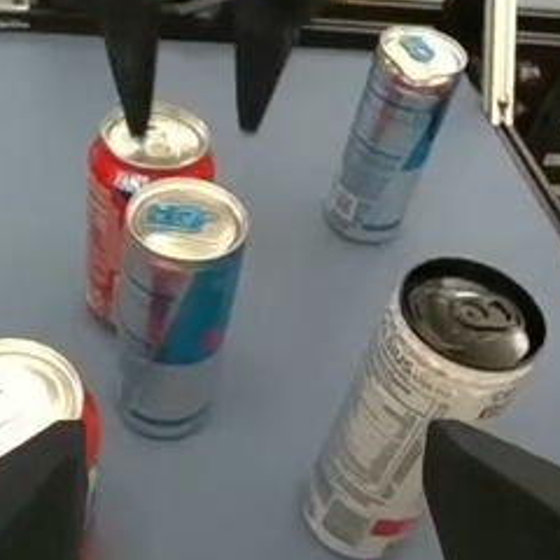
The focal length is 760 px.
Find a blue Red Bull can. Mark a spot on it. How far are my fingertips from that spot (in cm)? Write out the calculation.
Where the fingertips would meet: pixel (257, 453), depth ≈ 11.0 cm
Blue Red Bull can: pixel (180, 304), depth ≈ 33.0 cm
Forward = object depth − fingertip depth = 33.0 − 11.0 = 22.0 cm
Right of the fingertips ≈ -1.3 cm
Down from the fingertips ≈ -2.6 cm
Distance = √(forward² + right² + down²) = √(22.0² + (-1.3)² + (-2.6)²) = 22.2 cm
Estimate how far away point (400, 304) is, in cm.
27.9
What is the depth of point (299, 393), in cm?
44.7
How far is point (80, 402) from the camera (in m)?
0.271
